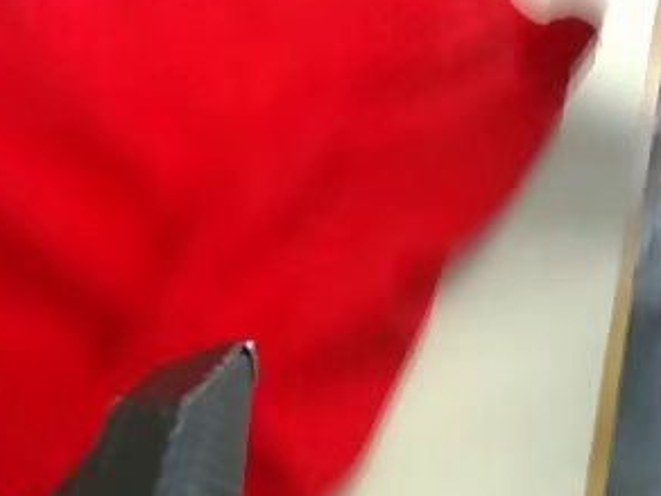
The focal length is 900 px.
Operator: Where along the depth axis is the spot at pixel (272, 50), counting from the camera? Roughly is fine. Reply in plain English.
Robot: Depth: 270 millimeters.
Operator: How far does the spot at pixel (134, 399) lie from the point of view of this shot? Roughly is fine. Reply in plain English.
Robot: Somewhere near 76 millimeters.
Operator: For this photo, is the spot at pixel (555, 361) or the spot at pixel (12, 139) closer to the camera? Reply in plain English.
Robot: The closer one is the spot at pixel (12, 139).
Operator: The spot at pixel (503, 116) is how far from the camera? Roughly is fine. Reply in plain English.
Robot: Its depth is about 295 millimeters.
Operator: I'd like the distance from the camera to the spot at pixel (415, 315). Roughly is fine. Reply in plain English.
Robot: Maybe 225 millimeters.
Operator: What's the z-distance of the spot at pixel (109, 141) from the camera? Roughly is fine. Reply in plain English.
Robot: About 216 millimeters.
